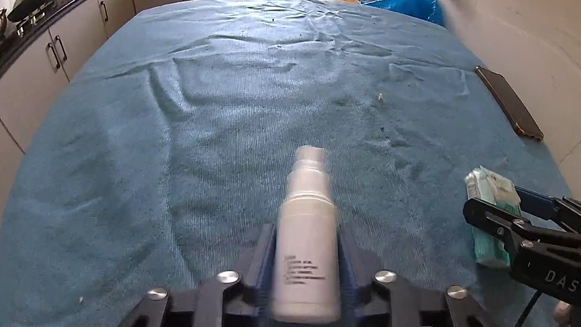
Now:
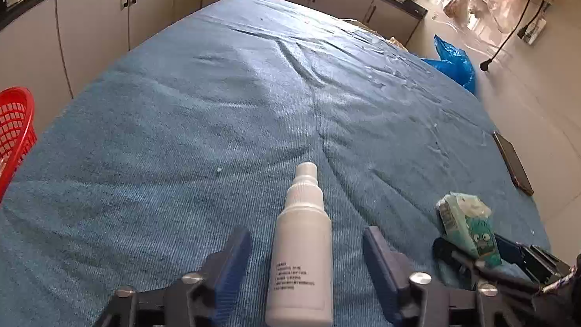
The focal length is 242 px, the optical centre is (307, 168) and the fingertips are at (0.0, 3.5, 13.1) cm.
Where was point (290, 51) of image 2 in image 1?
[159, 78]
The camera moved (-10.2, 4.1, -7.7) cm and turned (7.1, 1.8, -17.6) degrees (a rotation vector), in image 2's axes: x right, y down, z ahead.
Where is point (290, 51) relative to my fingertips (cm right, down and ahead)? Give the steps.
Match in image 1: (159, 78)
Lens distortion: too large to triangulate
Depth ~ 28.0 cm
Right of the camera ~ -2.1 cm
Down from the camera ~ -14.8 cm
Offset = (right, down, depth) - fingertips = (-2.1, -14.8, 28.0) - (0.0, 3.5, 13.1) = (-2.1, -18.3, 14.9) cm
If I closed now, would that point be between the fingertips? no
